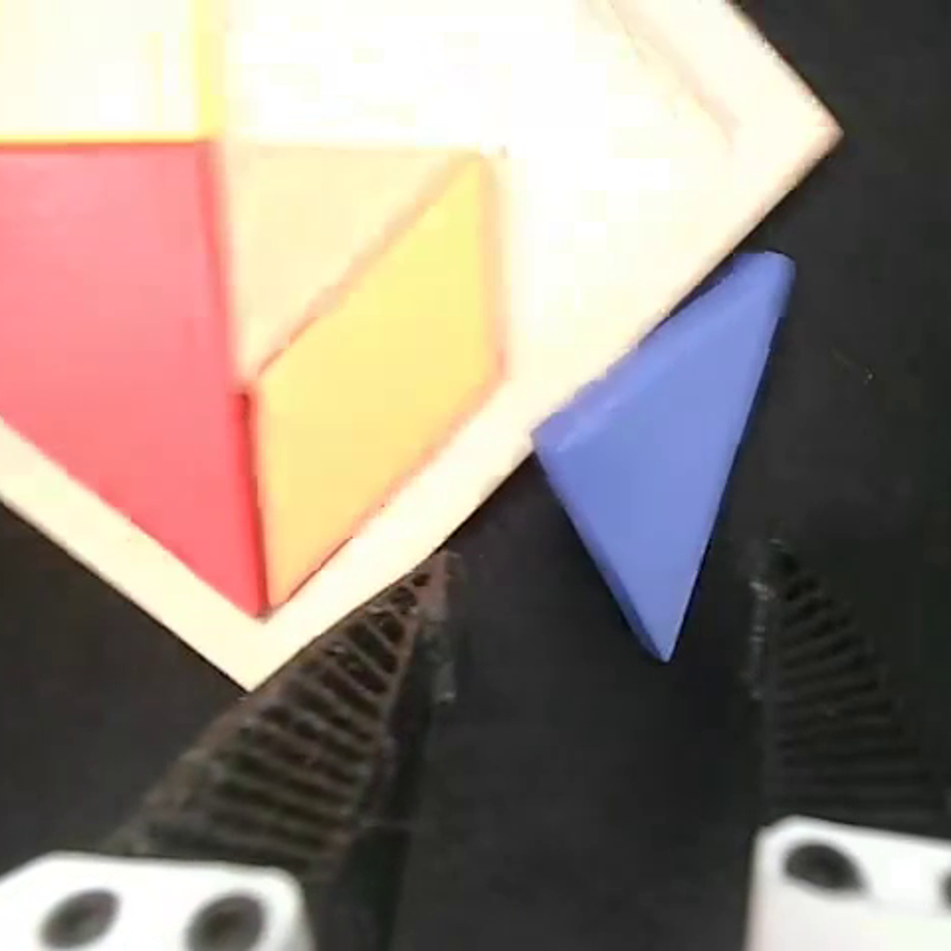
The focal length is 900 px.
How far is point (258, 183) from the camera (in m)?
0.131
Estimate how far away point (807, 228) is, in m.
0.143
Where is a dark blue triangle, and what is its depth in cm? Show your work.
Location: (636, 454)
Edges: (567, 408), (731, 460)
Size in pixels = √((731 - 567)² + (460 - 408)²) = 172 px
Actual size ≈ 2.8 cm
Distance = focal length × actual size / size in pixels = 900 × 2.8 / 172 = 14.7 cm
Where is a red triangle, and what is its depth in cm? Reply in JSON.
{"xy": [70, 298], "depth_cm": 13.0}
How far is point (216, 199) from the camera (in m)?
0.131
